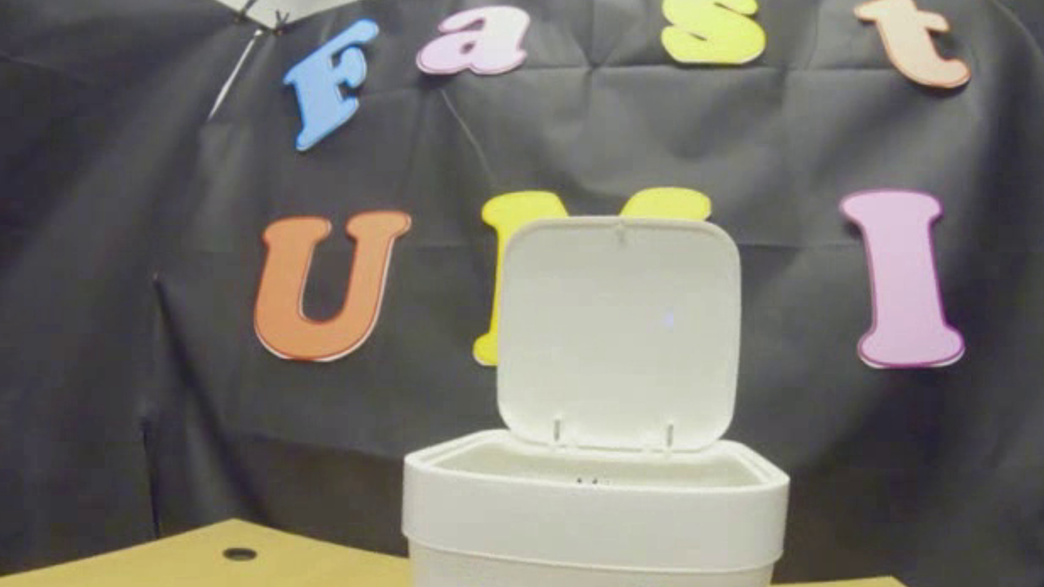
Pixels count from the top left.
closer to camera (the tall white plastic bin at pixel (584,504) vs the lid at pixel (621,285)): the tall white plastic bin
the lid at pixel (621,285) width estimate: 19cm
